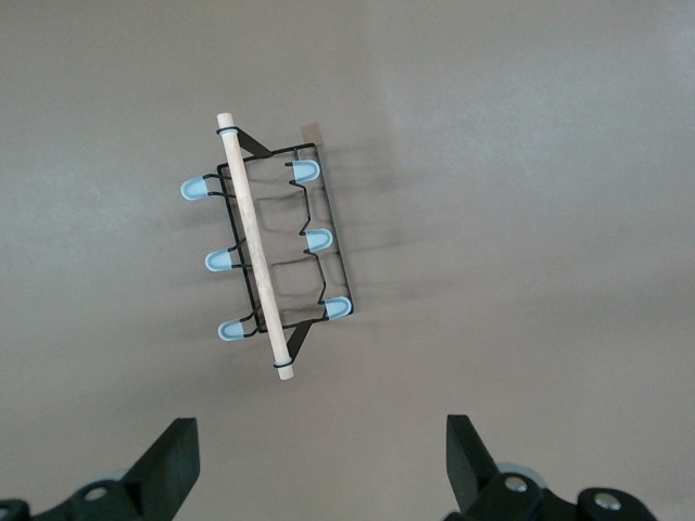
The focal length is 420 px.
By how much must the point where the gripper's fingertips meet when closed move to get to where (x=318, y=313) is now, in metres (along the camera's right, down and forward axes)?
(-0.033, 0.002, 0.404)

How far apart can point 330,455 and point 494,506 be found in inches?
21.34

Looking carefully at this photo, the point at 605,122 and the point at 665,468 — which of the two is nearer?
the point at 605,122

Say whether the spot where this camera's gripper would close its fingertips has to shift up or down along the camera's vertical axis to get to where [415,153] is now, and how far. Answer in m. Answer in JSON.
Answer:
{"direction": "up", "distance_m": 0.206}

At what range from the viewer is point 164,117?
541mm

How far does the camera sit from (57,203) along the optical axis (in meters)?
0.555

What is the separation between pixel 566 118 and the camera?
1.755ft

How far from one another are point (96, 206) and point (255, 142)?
0.237m

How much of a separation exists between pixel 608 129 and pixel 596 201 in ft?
0.301

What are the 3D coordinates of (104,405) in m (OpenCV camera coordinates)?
(-0.346, 0.197, 0.587)

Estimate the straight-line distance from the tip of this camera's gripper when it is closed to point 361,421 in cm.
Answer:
44.9

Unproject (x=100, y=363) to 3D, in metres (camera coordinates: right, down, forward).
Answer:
(-0.348, 0.136, 0.580)

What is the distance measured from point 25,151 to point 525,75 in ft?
2.148

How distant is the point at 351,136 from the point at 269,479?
1.603 feet

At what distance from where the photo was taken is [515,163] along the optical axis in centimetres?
54.2

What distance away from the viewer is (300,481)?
597 mm

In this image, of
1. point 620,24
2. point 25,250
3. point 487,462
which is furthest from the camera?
point 25,250

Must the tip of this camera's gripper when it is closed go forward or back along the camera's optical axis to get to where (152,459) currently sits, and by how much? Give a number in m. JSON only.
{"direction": "back", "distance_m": 0.044}

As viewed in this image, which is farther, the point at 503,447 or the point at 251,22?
the point at 503,447

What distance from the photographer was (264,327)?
1.861 ft

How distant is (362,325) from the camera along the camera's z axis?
0.569 m

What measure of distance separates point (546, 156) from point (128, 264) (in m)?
0.570

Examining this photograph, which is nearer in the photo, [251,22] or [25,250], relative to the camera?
[251,22]

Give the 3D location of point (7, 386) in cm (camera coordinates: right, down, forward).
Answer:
(-48.2, 17.1, 58.6)

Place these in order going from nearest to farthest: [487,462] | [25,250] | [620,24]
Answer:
[487,462] < [620,24] < [25,250]

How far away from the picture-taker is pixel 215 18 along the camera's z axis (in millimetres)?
527

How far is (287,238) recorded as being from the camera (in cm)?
55.7
